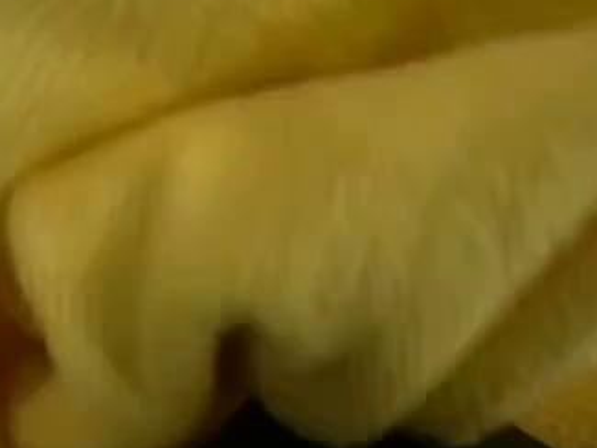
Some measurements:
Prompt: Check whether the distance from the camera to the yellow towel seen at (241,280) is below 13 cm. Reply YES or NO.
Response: YES.

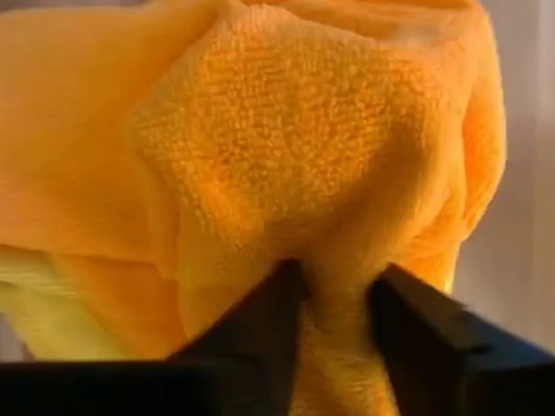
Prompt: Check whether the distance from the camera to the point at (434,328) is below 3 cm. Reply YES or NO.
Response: NO.

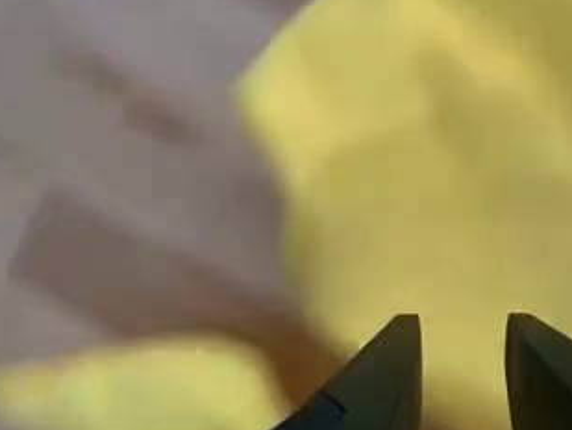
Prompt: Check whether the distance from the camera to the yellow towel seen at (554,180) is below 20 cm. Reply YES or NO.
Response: YES.

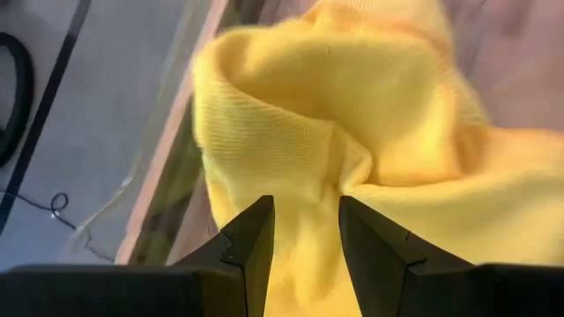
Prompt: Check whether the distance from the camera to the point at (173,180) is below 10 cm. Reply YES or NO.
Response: NO.

